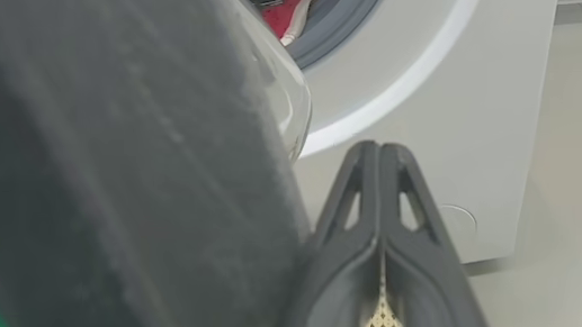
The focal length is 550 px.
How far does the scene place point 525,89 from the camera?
48.1cm

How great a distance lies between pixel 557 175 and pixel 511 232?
8.75 inches

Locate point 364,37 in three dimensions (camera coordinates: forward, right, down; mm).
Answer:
(458, 62, -106)

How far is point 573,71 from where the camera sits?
98.1 centimetres

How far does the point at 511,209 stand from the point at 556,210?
18.5 cm

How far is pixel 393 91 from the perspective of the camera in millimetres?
482

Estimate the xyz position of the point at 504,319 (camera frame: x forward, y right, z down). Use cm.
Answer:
(61.0, 23.9, 17.6)

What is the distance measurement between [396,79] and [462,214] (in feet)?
0.62

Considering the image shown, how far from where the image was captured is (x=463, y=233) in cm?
60.0

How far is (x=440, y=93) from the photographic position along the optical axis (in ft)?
1.57

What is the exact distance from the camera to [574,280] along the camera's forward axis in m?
0.64

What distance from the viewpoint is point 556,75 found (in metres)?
0.97

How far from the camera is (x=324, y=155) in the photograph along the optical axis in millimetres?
505

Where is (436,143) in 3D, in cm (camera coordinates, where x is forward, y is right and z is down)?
(51.5, 13.9, -1.8)

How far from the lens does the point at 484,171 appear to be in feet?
1.79
